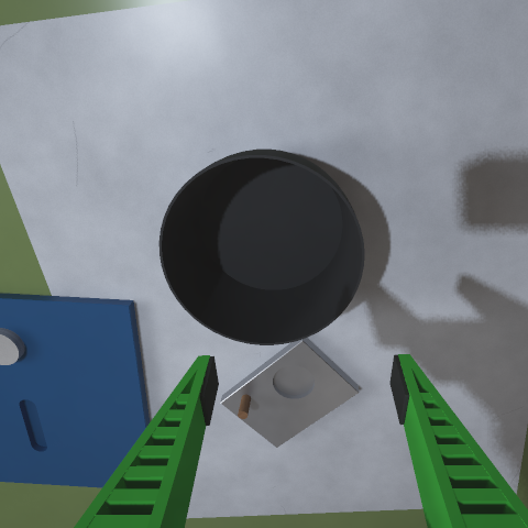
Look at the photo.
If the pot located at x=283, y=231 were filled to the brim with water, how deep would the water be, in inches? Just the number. 2.2
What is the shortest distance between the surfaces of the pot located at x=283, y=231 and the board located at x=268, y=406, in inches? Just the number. 1.5
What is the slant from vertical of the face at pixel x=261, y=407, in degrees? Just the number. 90
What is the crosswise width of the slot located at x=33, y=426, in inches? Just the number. 0.6
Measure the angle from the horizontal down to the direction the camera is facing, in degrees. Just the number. 65
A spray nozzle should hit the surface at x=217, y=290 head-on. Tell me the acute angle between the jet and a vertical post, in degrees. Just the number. 82
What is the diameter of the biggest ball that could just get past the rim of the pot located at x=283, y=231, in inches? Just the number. 4.3
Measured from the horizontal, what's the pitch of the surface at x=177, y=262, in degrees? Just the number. 87
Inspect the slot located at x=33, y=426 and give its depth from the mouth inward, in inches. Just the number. 0.2
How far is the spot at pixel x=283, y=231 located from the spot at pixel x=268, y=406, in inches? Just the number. 5.9
